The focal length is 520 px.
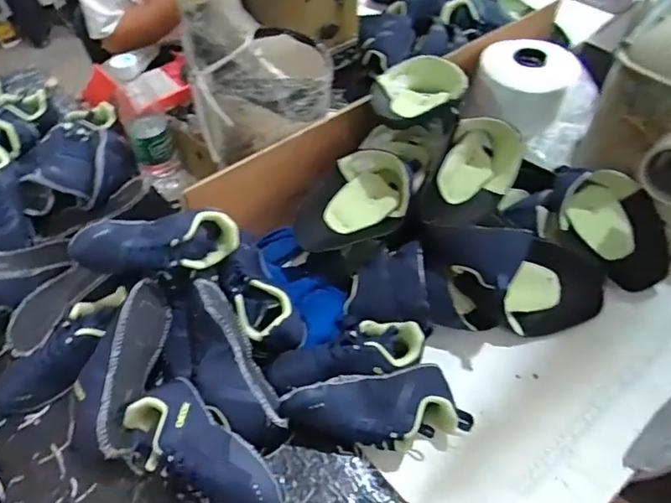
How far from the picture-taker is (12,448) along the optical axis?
1.888 ft

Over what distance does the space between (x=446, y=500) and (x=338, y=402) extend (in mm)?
157

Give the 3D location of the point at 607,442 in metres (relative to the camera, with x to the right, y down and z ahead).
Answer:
(0.316, 0.223, 0.631)

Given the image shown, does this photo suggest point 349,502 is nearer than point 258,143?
Yes

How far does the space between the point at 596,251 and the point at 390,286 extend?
13.26 inches

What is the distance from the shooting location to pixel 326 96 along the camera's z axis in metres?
0.779

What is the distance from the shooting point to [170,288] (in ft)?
2.103

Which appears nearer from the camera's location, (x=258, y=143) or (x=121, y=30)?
(x=258, y=143)

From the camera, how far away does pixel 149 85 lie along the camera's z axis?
3.618 ft

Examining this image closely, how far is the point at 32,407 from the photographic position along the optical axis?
23.28 inches

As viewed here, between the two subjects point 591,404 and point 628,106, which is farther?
point 628,106

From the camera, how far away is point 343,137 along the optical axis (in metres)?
0.766

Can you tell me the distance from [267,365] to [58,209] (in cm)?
42.1

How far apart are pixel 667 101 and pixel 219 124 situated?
0.590 m

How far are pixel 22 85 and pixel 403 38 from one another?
788 millimetres

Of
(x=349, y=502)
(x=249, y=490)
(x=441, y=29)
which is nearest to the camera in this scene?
(x=249, y=490)

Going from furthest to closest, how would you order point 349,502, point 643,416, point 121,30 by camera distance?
1. point 121,30
2. point 643,416
3. point 349,502

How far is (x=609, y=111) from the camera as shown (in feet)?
2.516

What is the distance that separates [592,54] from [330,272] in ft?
2.355

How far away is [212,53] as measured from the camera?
1.995ft

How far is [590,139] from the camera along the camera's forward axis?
0.806m

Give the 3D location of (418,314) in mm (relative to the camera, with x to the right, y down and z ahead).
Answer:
(101, 78, 648)

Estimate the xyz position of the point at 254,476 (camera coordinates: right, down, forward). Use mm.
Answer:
(-80, 222, 505)
